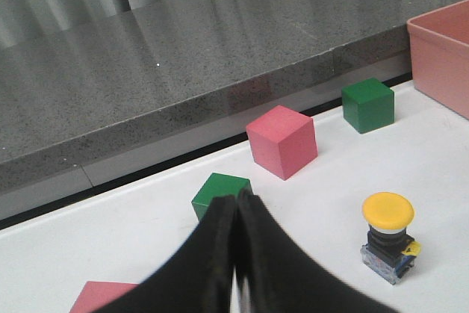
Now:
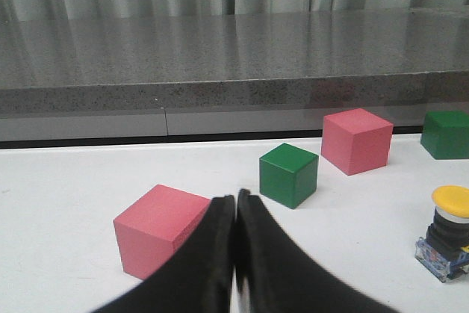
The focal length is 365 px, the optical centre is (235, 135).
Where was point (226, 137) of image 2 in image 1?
[156, 167]
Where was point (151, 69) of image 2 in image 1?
[50, 122]
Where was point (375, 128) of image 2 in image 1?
[296, 128]
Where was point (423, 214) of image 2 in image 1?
[361, 205]
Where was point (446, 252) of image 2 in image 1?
[388, 259]
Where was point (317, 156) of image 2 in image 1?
[248, 180]
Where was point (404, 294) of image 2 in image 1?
hidden
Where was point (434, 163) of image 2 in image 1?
[360, 140]
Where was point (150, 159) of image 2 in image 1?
[81, 223]
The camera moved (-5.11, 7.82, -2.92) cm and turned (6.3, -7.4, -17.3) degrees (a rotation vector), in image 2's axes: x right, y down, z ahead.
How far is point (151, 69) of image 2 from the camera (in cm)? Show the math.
Match in image 1: (50, 122)
Lens distortion: small
Corrected for the turn = (50, 122) rotated by (-6.3, 7.4, 17.3) degrees = (112, 117)
Parallax in y = 117 - 69 = 48 px
Pixels from centre = 117 - 135 = -18 px
Depth = (focal length * move down - pixels from centre * move ahead) / parallax = (365 * 7.82 - (-18) * (-2.92)) / 48 = (2854.3 - 52.56) / 48 = 2801.74 / 48 = 58.4 cm
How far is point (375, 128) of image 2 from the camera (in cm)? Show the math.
Match in image 1: (296, 128)
Lens distortion: small
Corrected for the turn = (296, 128) rotated by (-6.3, 7.4, 17.3) degrees = (339, 195)
Parallax in y = 195 - 128 = 67 px
Pixels from centre = 195 - 135 = 60 px
Depth = (focal length * move down - pixels from centre * move ahead) / parallax = (365 * 7.82 - 60 * (-2.92)) / 67 = (2854.3 - (-175.2)) / 67 = 3029.5 / 67 = 45.2 cm
